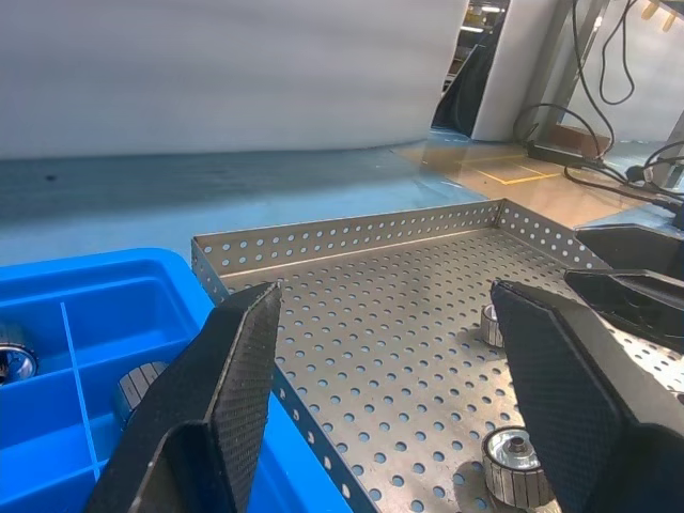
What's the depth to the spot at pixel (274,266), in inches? roughly 14.4 inches
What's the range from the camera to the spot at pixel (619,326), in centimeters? roughly 18.1 centimeters
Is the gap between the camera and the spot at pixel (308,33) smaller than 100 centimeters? yes
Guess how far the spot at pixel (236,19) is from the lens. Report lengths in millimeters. roughly 518 millimeters
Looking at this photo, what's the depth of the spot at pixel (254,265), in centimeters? roughly 35.4 centimeters
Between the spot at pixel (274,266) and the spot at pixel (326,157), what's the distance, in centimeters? roughly 35.2 centimeters
